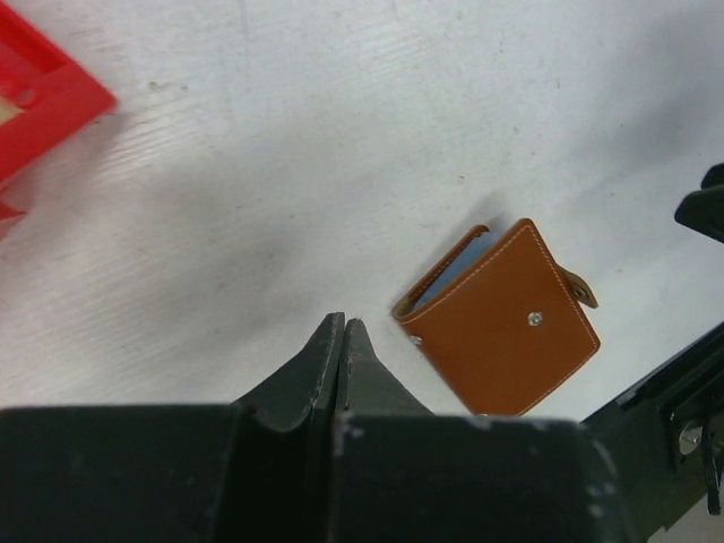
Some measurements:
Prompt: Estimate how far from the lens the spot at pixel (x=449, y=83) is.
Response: 8.4 inches.

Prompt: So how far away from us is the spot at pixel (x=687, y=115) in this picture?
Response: 11.4 inches or so.

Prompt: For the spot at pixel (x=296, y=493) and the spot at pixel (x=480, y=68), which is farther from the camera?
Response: I think the spot at pixel (x=480, y=68).

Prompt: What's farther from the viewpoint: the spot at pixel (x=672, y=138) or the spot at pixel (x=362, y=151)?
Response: The more distant is the spot at pixel (x=672, y=138).

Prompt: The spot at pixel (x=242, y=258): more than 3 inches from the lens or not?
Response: Yes.

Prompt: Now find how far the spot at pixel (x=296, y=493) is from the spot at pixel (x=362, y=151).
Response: It's about 6.7 inches.

